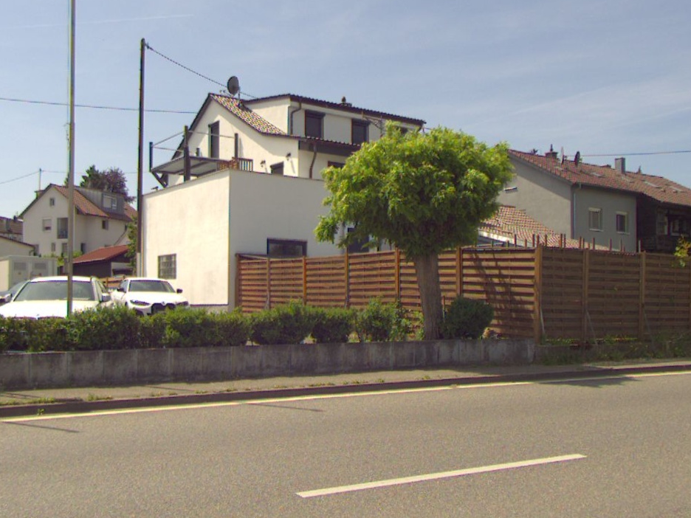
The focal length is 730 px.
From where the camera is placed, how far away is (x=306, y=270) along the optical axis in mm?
20142

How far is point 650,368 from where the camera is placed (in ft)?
44.9

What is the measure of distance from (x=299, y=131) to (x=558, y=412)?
803 inches

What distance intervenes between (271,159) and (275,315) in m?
18.5

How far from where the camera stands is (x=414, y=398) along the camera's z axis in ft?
31.1

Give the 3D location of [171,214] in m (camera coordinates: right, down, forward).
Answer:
(-6.43, -1.59, 26.31)

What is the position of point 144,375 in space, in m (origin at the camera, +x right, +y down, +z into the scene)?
(-2.87, 1.59, 10.01)

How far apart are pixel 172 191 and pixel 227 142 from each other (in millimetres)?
6526

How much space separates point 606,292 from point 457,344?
4.18 meters

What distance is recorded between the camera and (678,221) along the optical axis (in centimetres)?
5318

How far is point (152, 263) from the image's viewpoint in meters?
27.6

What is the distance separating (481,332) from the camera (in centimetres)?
1417

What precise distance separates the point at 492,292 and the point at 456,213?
7.68 feet

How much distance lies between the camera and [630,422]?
8.45 metres

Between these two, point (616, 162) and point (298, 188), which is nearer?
point (298, 188)

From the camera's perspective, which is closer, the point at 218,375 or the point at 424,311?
the point at 218,375

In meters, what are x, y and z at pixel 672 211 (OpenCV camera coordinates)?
(21.08, -2.95, 51.03)

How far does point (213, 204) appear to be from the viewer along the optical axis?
78.3ft

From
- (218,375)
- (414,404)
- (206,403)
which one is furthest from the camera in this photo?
(218,375)

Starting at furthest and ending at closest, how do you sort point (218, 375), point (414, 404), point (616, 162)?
point (616, 162), point (218, 375), point (414, 404)

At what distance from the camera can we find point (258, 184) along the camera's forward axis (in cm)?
2417

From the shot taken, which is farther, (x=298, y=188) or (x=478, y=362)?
(x=298, y=188)

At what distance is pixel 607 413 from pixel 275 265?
1337 centimetres
